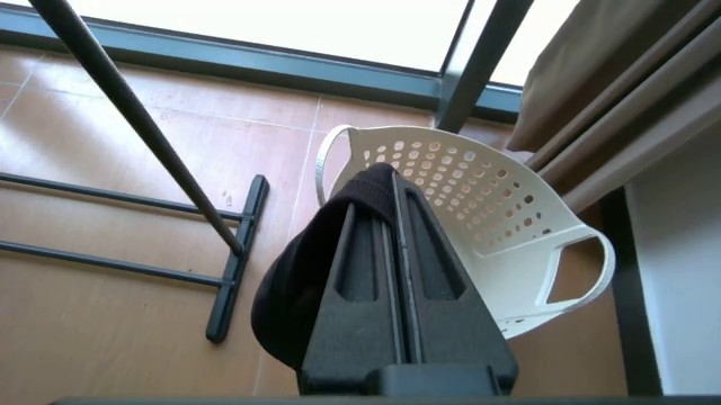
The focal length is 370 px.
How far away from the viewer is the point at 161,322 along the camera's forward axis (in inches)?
34.14

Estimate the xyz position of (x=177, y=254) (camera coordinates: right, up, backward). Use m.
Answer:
(-0.473, -0.137, -0.946)

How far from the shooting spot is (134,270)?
90.4cm

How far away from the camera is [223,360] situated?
33.29 inches

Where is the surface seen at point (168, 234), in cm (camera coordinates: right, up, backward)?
(-50.7, -8.6, -96.6)

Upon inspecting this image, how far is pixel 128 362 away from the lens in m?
0.822

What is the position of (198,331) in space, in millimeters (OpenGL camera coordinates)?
(-382, -309, -865)

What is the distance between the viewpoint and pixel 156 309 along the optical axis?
876 millimetres

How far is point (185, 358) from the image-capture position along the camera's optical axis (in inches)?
32.95

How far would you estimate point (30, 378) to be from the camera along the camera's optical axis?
791 millimetres

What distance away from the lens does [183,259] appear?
0.943 meters

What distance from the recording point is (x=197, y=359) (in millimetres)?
837
